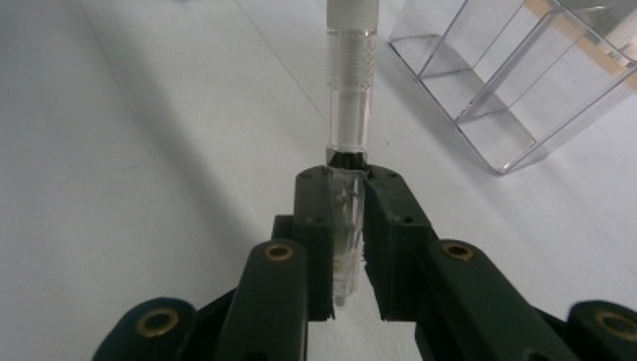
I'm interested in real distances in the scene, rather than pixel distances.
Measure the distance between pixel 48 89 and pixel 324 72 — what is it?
5.69 inches

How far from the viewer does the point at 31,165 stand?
5.61 inches

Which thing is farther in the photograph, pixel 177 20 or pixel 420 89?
pixel 420 89

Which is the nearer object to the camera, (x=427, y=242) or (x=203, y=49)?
(x=427, y=242)

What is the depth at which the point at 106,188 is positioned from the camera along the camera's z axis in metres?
0.146

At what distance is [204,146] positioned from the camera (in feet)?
0.556

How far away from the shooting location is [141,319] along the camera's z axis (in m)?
0.056

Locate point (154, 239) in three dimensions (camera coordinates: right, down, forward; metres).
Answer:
(-0.065, 0.023, 0.140)

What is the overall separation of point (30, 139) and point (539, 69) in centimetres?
23.5

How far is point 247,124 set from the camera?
0.183 metres

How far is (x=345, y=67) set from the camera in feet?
0.291

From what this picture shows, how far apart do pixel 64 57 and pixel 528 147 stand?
0.803 feet

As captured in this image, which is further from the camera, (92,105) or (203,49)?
(203,49)

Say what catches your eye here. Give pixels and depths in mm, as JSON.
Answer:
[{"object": "pen barrel", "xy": [348, 103], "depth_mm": 93}]

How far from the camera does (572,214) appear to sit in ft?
0.697

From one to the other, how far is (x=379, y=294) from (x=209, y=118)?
13.3 centimetres

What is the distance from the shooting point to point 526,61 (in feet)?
0.580

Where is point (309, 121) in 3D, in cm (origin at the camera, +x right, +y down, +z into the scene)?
(-0.5, -3.2, 19.6)
